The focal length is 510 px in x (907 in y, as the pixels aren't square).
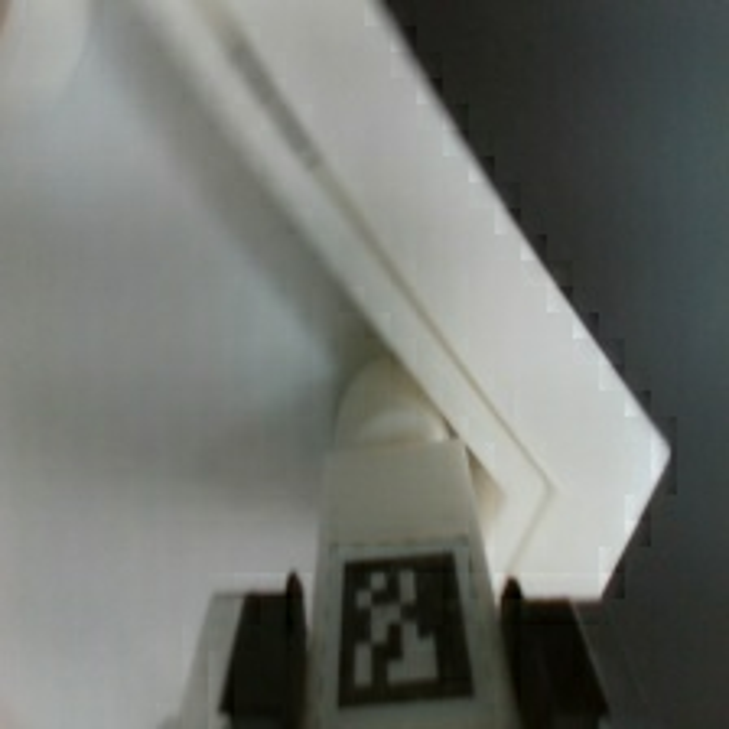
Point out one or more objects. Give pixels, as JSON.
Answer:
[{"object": "held leg", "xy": [405, 587]}]

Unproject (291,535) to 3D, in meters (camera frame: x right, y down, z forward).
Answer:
(-0.023, 0.029, 0.150)

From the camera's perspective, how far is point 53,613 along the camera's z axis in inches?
5.97

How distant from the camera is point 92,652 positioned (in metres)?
0.154

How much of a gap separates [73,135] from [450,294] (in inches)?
3.81

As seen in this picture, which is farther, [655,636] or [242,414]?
[655,636]

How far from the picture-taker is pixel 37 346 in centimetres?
13.8

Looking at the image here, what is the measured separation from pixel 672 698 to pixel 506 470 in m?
0.095

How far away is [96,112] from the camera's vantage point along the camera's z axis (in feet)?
0.423

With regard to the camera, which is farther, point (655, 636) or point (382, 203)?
point (655, 636)

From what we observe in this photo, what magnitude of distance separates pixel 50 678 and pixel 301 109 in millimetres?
127

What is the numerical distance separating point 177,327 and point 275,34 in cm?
5.8

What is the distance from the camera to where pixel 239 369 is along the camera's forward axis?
142mm

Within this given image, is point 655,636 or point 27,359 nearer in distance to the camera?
point 27,359

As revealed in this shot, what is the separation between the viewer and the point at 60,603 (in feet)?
0.496

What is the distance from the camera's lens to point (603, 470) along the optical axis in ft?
0.402

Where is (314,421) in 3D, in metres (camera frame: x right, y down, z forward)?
(-0.016, 0.010, 0.145)

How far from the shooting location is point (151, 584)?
0.496 feet
